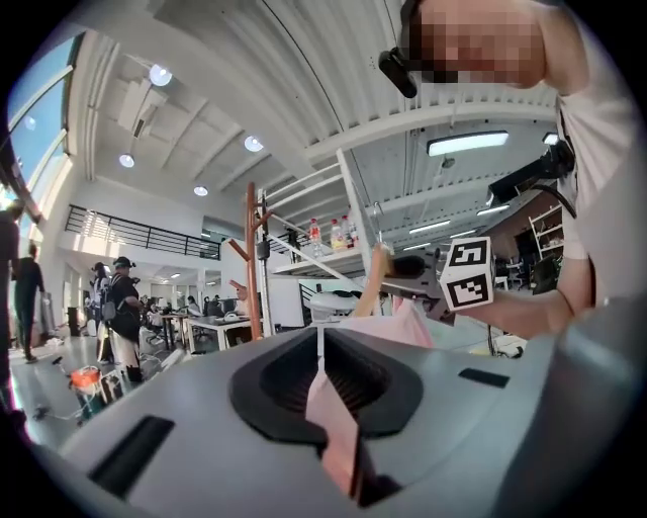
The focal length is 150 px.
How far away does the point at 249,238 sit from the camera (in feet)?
1.556

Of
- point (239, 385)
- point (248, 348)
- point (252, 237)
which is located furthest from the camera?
point (252, 237)

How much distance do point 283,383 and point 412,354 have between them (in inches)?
2.66

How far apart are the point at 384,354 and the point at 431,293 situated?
182 millimetres

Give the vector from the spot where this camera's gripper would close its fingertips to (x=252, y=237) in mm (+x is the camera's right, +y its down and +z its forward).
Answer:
(-241, -120, 369)

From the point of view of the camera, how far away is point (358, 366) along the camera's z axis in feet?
0.236

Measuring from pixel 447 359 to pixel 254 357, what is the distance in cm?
9.3

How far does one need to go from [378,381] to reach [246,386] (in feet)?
0.189

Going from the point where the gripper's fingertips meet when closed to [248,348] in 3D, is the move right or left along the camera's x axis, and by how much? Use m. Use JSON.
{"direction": "left", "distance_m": 0.048}

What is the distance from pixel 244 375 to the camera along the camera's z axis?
4.9 cm

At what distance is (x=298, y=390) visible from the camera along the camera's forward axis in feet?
0.249

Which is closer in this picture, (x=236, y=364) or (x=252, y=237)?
(x=236, y=364)

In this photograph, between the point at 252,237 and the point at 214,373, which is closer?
the point at 214,373

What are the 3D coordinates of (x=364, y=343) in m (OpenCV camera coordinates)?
(0.024, 0.050, 0.080)

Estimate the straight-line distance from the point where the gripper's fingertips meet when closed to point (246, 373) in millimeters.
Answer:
72

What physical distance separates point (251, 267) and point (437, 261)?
480 millimetres

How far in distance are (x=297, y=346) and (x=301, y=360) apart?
12 mm

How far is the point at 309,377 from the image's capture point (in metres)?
0.090

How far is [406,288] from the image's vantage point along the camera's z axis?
213mm

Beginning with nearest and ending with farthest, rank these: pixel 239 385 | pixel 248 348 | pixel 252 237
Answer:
pixel 239 385 < pixel 248 348 < pixel 252 237

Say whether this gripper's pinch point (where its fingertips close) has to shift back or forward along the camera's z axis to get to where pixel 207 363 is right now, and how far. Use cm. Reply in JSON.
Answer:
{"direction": "back", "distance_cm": 5.8}

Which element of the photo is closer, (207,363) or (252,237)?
(207,363)

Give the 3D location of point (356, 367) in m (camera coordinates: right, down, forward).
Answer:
(0.019, 0.061, 0.073)

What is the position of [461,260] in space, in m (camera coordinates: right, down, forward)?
(0.171, 0.004, 0.150)

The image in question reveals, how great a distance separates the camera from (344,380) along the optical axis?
0.275 feet

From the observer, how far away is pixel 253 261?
470mm

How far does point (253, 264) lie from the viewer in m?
0.469
